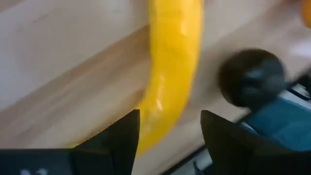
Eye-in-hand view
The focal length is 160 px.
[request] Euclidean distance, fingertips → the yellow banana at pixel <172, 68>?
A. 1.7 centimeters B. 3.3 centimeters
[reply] B
